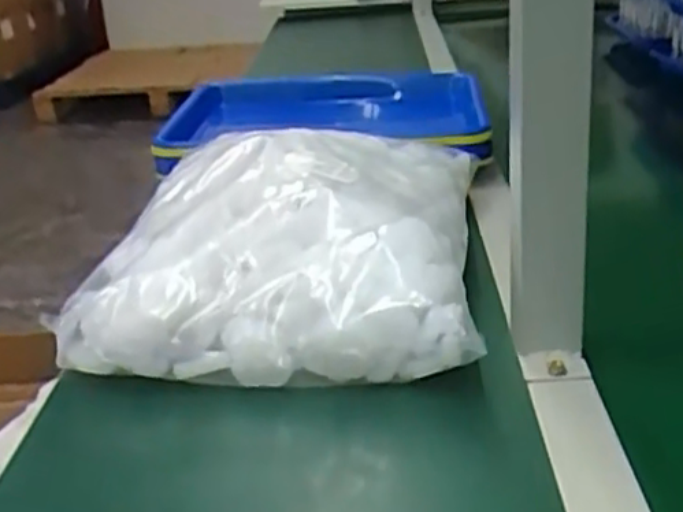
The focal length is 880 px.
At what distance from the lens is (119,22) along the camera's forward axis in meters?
2.62

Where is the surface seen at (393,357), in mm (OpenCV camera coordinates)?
(31, 61, 524)

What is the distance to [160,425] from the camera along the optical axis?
20.50 inches

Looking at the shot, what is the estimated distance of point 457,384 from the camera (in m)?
0.52

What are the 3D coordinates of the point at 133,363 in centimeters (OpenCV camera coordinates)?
(-12.6, 6.5, 53.7)

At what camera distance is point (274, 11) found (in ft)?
5.05

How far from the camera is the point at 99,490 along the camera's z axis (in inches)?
18.85

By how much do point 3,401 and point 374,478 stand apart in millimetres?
635

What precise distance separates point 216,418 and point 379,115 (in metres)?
0.56

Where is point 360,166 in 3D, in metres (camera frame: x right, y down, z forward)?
(0.014, -0.065, 0.633)

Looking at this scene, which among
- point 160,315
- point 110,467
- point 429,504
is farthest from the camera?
point 160,315

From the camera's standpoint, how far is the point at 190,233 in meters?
0.57

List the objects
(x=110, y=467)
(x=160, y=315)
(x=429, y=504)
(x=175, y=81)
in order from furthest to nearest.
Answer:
1. (x=175, y=81)
2. (x=160, y=315)
3. (x=110, y=467)
4. (x=429, y=504)

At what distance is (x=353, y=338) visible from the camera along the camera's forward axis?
0.52 metres

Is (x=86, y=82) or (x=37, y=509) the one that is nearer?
(x=37, y=509)

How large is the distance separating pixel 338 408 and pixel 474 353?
0.09m

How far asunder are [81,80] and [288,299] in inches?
97.17

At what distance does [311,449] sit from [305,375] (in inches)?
2.41

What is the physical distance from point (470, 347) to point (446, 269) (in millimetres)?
74

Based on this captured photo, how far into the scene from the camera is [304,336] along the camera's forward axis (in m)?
0.54

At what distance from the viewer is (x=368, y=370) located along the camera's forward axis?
0.53 m

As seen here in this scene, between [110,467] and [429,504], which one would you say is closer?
[429,504]

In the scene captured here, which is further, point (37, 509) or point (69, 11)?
point (69, 11)
